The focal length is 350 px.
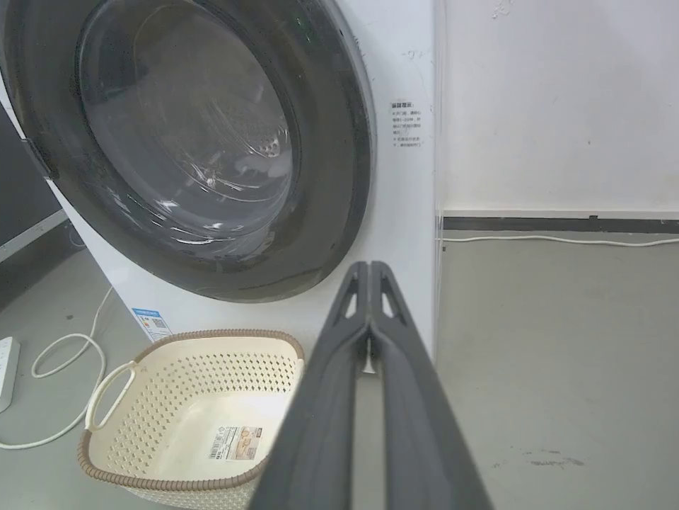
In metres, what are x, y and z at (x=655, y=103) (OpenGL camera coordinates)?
(0.699, 0.336, -0.698)

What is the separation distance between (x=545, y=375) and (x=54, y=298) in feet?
4.396

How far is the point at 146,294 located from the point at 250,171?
1.198 ft

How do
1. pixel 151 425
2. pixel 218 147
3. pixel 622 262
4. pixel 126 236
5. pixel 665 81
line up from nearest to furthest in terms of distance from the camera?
pixel 218 147 → pixel 126 236 → pixel 151 425 → pixel 665 81 → pixel 622 262

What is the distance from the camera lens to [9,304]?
1.099 m

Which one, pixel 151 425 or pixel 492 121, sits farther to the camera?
pixel 492 121

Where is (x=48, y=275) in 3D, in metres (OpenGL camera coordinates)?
(-0.994, -0.069, -1.211)

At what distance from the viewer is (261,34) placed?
324mm

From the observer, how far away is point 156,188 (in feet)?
1.810

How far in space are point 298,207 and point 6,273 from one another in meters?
1.380

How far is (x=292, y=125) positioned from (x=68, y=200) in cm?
40.4

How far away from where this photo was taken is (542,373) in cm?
61.0

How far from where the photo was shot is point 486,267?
2.853ft

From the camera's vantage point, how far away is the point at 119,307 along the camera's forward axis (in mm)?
983

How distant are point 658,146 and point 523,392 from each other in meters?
0.669

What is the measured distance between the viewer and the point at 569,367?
1.997 feet

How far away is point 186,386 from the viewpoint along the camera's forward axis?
2.171 feet

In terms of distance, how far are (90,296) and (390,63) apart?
1.113 meters

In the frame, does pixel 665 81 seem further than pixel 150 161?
Yes

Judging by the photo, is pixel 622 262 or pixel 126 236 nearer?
pixel 126 236

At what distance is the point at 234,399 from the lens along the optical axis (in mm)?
667

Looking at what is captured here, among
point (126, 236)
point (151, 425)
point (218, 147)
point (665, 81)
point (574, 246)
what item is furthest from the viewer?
point (574, 246)

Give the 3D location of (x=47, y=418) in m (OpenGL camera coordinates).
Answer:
(-0.595, -0.332, -0.713)
